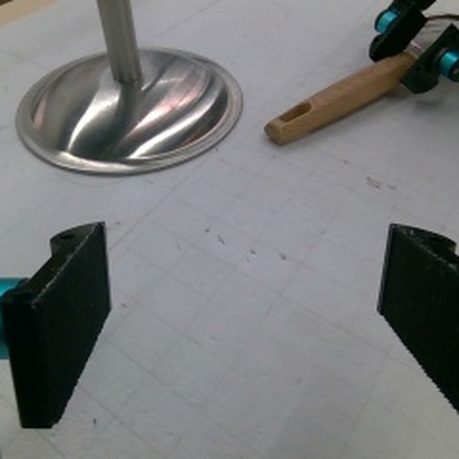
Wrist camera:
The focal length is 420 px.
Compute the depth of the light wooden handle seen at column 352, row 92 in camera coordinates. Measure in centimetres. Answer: 26.2
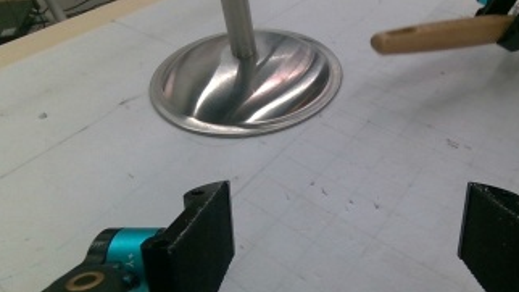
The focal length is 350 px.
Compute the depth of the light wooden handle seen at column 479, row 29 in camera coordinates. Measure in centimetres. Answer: 24.9
